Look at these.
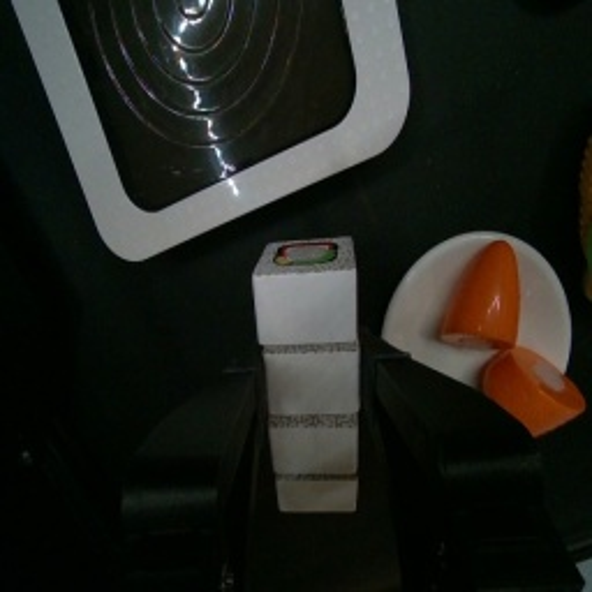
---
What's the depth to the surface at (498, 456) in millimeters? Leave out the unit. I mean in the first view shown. 72
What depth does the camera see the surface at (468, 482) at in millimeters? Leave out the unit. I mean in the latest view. 71
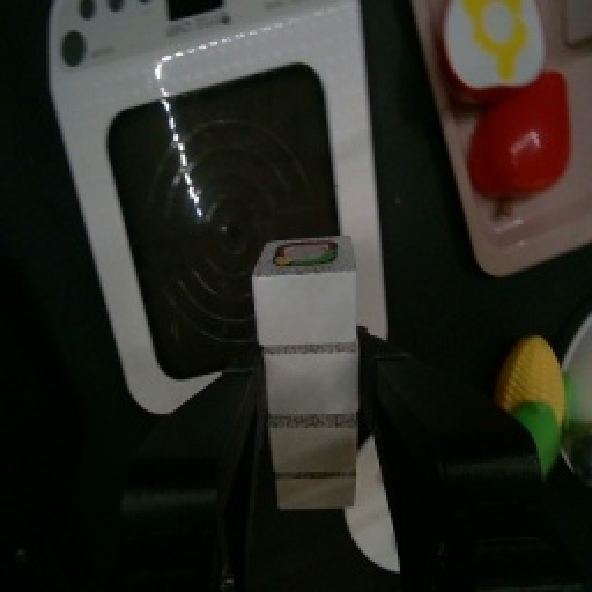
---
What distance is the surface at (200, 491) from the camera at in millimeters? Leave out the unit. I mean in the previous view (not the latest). 70
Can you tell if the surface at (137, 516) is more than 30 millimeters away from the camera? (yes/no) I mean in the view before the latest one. Yes
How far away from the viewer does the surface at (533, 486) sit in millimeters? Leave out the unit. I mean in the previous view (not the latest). 72
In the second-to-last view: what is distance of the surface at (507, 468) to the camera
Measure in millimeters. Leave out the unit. 72
